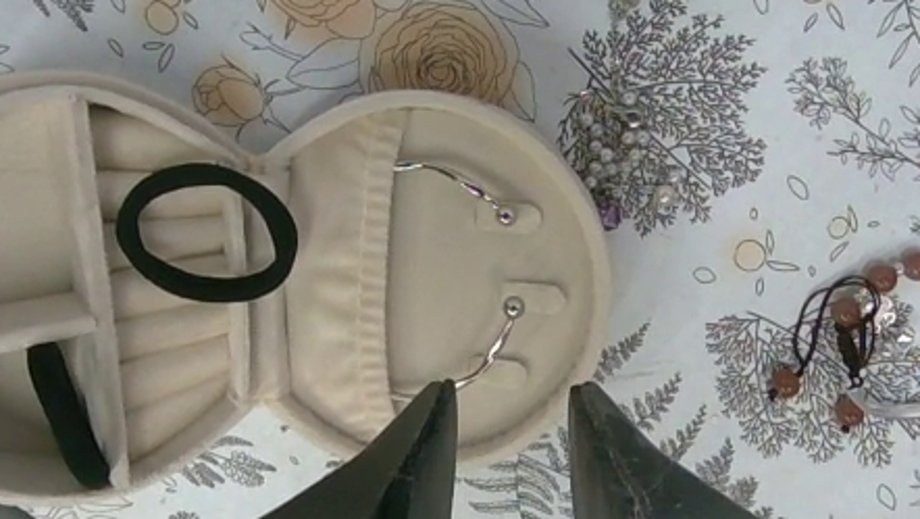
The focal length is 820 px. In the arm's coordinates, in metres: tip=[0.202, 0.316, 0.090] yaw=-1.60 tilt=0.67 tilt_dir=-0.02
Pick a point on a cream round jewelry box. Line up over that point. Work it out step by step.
Cream round jewelry box: pixel (452, 255)
Spot straight below the gripper: (518, 311)
Gap right in the picture ≈ -0.017 m
Gap up in the picture ≈ 0.014 m
Picture right, in the arm's axes = (cos(yaw), sin(yaw)) = (cos(-1.60), sin(-1.60)) = (-0.029, -1.000)
Picture up, in the arm's axes = (-sin(yaw), cos(yaw)) = (1.000, -0.029)
Move = gap right × picture right + gap up × picture up = -0.017 × (-0.029, -1.000) + 0.014 × (1.000, -0.029) = (0.014, 0.017) m
Target = tip + move = (0.202, 0.316) + (0.014, 0.017) = (0.216, 0.333) m
Distance to move = √(0.014² + 0.017²) = 0.022 m
Lined up to begin with (within 0.02 m)? 0.022 ≥ 0.02, so no
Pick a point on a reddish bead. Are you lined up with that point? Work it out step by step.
Reddish bead: pixel (918, 263)
Spot straight below the gripper: (518, 311)
Gap right in the picture ≈ 0.111 m
Gap up in the picture ≈ 0.011 m
Picture right, in the arm's axes = (cos(yaw), sin(yaw)) = (cos(-1.60), sin(-1.60)) = (-0.029, -1.000)
Picture up, in the arm's axes = (-sin(yaw), cos(yaw)) = (1.000, -0.029)
Move = gap right × picture right + gap up × picture up = 0.111 × (-0.029, -1.000) + 0.011 × (1.000, -0.029) = (0.008, -0.111) m
Target = tip + move = (0.202, 0.316) + (0.008, -0.111) = (0.210, 0.205) m
Distance to move = √(0.008² + (-0.111)²) = 0.111 m
Lined up (within 0.02 m)? 0.111 ≥ 0.02, so no
